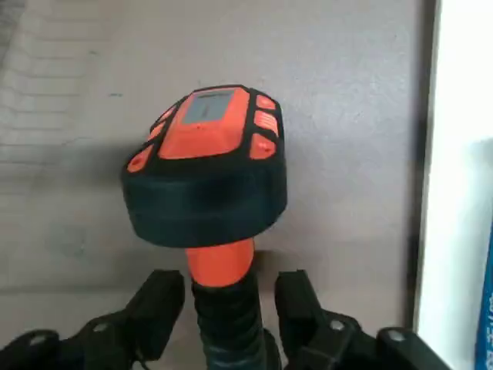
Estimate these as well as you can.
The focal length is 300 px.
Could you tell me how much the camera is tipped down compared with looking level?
about 80°
